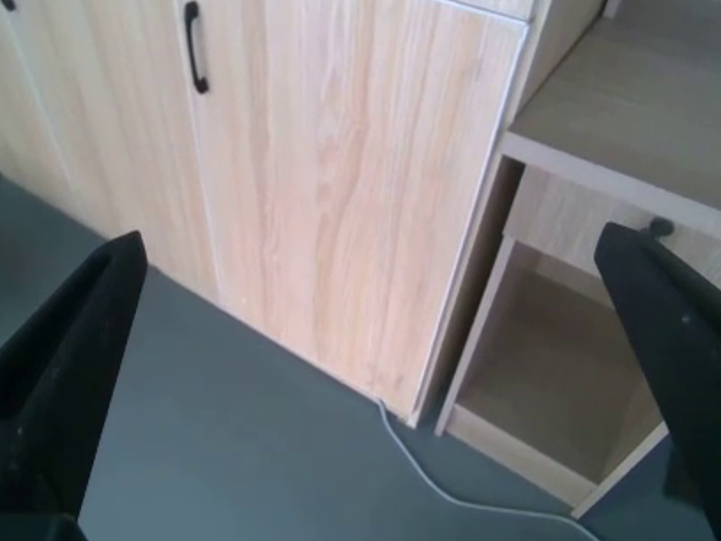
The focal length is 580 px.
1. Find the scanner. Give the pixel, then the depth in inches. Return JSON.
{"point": null, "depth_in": null}
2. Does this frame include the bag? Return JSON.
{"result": false}
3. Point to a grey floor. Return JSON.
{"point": [244, 439]}
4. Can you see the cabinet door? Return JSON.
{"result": true}
